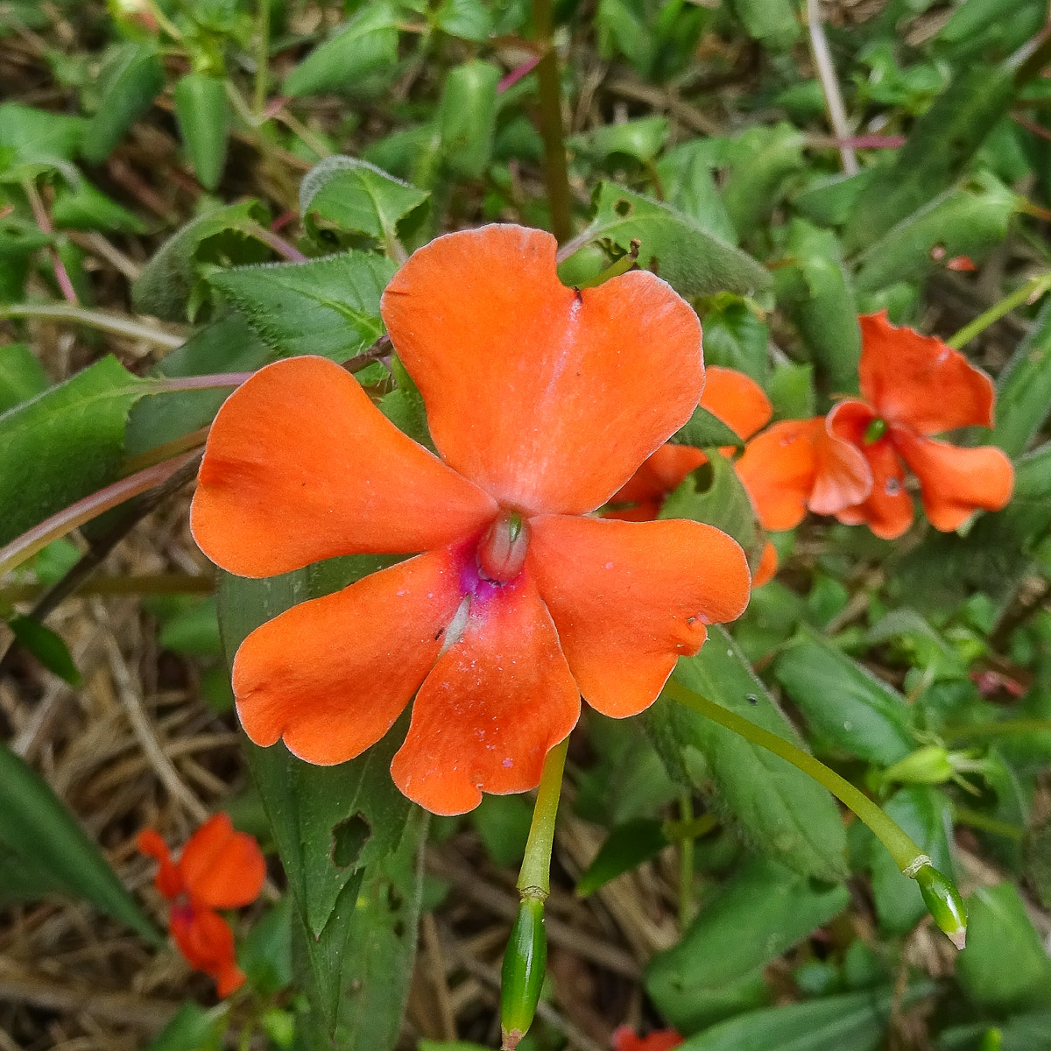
Operator: what's the real distance the green leaf at pixel column 336, row 842 to the orange flower at pixel column 469, row 520
Robot: 3.2 centimeters.
Operator: How much jaw opening does the orange petal at pixel column 542, row 368 require?
Robot: 2.4 centimeters.
Operator: For my lab report, what is the width of the orange flower at pixel column 469, row 520?
Robot: 4.3 centimeters.
